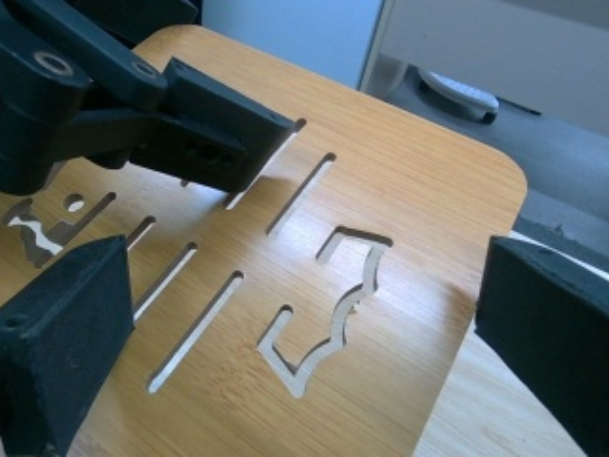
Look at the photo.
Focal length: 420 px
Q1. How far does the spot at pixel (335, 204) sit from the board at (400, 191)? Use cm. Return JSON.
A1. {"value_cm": 1.7}

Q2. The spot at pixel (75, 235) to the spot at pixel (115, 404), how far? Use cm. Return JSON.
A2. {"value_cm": 4.3}

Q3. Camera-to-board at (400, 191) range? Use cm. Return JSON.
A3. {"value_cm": 10.7}

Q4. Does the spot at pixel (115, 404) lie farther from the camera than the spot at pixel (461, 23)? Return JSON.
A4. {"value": false}

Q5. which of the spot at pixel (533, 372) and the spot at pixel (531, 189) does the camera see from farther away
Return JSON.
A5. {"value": "spot at pixel (531, 189)"}

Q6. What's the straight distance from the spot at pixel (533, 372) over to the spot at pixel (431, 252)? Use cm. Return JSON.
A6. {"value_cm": 3.2}

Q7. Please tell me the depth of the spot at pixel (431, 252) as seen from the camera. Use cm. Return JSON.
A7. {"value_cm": 10.0}

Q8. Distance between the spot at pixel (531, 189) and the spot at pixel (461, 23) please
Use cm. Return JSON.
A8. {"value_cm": 67.6}

